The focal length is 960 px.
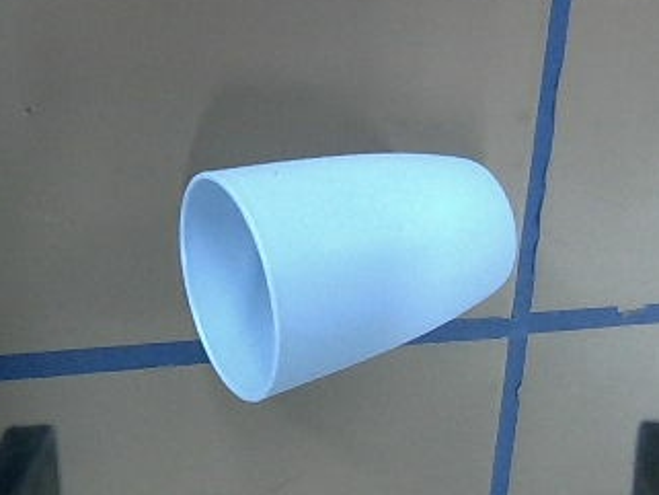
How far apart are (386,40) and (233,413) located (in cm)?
15.8

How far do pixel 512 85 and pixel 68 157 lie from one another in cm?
18.3

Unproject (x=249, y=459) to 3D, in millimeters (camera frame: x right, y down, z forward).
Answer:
(-32, 85, 390)

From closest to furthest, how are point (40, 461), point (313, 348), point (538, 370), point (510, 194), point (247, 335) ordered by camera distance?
1. point (40, 461)
2. point (313, 348)
3. point (247, 335)
4. point (510, 194)
5. point (538, 370)

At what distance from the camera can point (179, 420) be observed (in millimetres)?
372

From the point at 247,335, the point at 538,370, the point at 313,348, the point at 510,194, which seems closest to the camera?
the point at 313,348

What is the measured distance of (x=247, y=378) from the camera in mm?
324

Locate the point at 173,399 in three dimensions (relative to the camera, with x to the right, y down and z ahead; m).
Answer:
(-0.060, 0.058, 0.368)

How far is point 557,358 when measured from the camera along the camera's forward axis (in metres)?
0.444

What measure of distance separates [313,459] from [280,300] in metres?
0.134

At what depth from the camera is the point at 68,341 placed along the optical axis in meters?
0.345

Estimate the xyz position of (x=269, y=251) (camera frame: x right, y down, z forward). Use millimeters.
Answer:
(-18, 1, 290)

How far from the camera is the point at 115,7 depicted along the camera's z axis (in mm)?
322

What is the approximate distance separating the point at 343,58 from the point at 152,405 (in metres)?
0.151

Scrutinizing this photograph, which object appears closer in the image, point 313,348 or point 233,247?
point 313,348

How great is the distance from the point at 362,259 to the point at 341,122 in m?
0.082

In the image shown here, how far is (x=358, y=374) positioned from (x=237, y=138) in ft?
0.375

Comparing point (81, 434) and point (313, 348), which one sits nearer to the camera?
point (313, 348)

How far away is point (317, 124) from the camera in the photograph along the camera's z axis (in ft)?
1.200

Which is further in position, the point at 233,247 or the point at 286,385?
the point at 233,247

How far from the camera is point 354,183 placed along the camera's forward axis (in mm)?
321

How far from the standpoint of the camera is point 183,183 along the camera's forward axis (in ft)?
1.147

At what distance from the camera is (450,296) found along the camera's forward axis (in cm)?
33.5
